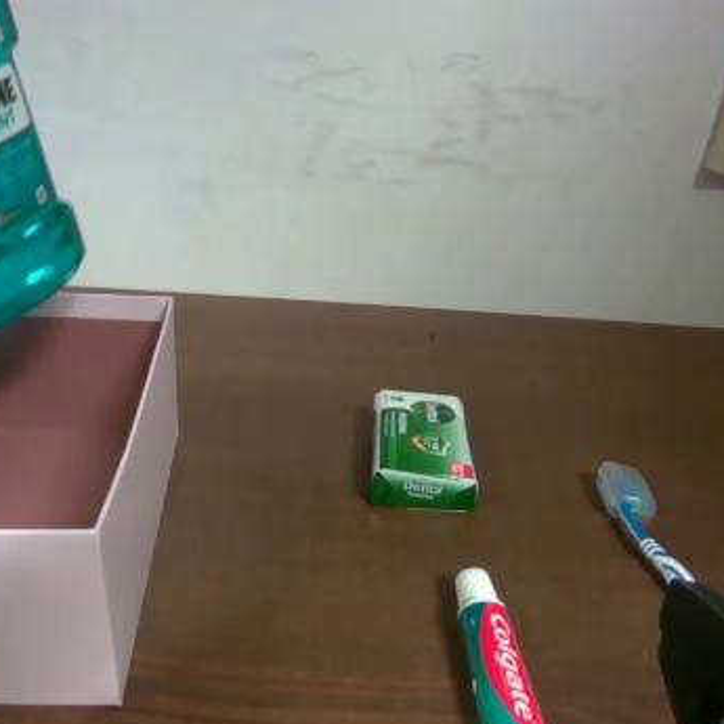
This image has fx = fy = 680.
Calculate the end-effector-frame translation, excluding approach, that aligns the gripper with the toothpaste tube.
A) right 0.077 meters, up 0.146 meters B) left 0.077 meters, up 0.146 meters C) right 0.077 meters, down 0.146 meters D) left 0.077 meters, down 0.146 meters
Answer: C
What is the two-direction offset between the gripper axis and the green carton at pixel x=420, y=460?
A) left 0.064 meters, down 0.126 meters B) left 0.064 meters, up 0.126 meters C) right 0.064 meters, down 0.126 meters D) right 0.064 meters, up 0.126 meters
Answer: C
